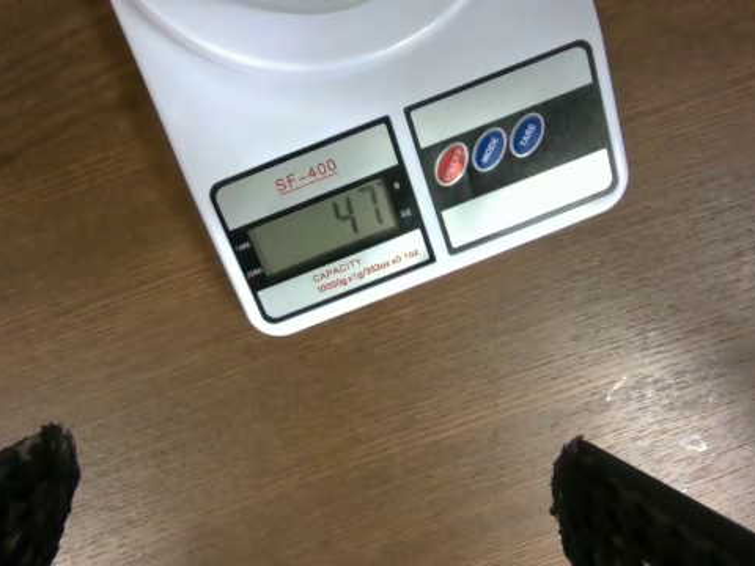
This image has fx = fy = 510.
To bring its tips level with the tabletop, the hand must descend 11.7 cm.
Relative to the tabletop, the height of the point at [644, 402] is 0.0 cm.
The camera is 20.6 cm above the tabletop.
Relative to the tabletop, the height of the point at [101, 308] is 0.0 cm.
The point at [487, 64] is 2.3 cm above the tabletop.
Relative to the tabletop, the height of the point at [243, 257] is 1.9 cm.
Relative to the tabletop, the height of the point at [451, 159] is 2.0 cm.
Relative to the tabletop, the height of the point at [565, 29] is 2.3 cm.
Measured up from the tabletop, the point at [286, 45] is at 3.5 cm.
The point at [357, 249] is 1.7 cm above the tabletop.
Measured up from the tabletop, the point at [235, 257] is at 1.9 cm.
